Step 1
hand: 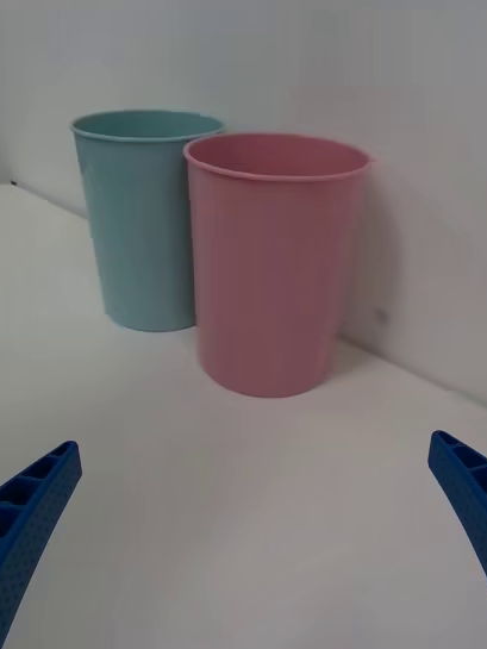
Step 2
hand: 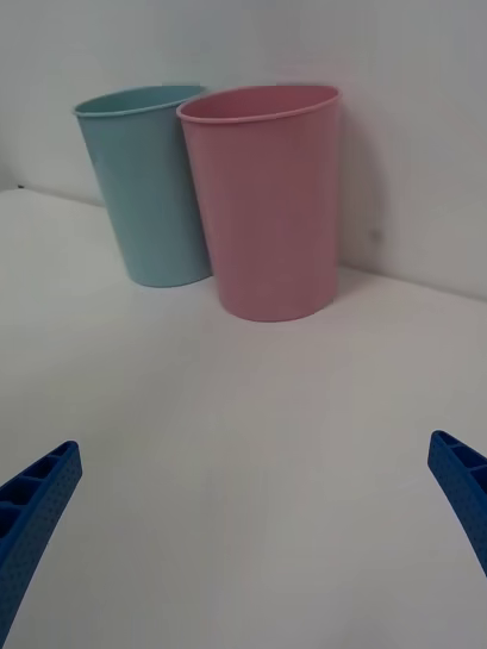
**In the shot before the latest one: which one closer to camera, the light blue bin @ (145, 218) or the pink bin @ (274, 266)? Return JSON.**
{"result": "pink bin"}

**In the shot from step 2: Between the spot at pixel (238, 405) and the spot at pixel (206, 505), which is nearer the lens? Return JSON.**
{"result": "spot at pixel (206, 505)"}

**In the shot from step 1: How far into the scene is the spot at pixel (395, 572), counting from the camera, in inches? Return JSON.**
{"result_in": 12.7}

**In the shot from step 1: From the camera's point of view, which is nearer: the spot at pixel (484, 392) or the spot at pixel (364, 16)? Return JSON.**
{"result": "spot at pixel (364, 16)"}

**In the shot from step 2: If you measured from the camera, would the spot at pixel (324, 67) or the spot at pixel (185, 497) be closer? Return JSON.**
{"result": "spot at pixel (185, 497)"}

